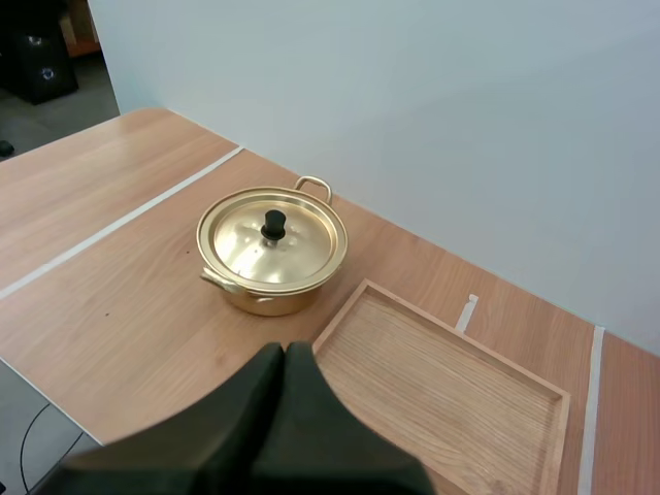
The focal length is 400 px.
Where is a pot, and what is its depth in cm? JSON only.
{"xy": [270, 259], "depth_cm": 42.7}
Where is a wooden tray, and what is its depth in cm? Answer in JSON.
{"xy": [443, 383], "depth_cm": 43.0}
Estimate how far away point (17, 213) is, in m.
0.51
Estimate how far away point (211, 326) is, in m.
0.44
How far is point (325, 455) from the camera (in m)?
0.06
